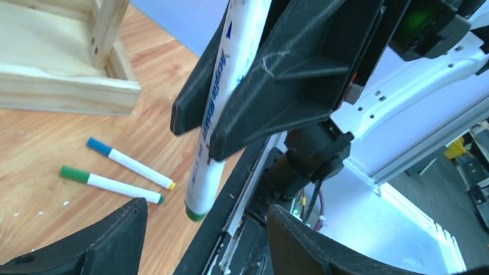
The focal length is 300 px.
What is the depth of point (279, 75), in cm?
10.6
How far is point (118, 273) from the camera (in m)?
0.10
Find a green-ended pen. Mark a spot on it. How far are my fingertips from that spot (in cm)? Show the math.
Where the fingertips would meet: pixel (206, 209), depth ≈ 14.9 cm
Green-ended pen: pixel (71, 173), depth ≈ 33.3 cm
Forward = object depth - fingertip depth = 33.3 - 14.9 = 18.4 cm
Right of the fingertips ≈ -14.9 cm
Down from the fingertips ≈ -1.6 cm
Total distance = √(forward² + right² + down²) = √(18.4² + (-14.9)² + (-1.6)²) = 23.7 cm
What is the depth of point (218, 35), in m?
0.11
